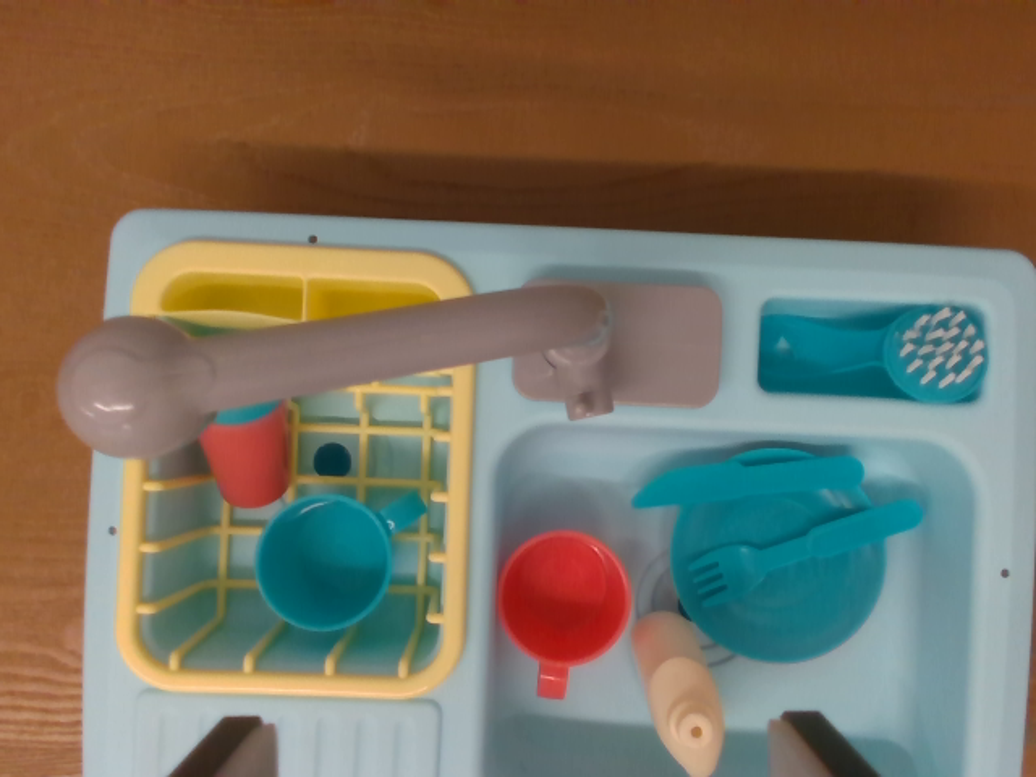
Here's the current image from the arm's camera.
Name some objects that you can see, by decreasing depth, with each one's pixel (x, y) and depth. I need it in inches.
red cup: [565, 598], 18.5 in
teal cup: [324, 564], 18.3 in
teal toy fork: [722, 575], 18.3 in
teal plate: [803, 611], 18.2 in
teal toy knife: [732, 479], 18.0 in
light blue toy sink: [933, 683], 17.7 in
yellow dish rack: [191, 615], 17.6 in
red cup: [246, 452], 16.7 in
teal scrub brush: [939, 353], 16.0 in
beige toy bottle: [687, 711], 14.6 in
gray toy faucet: [131, 387], 8.7 in

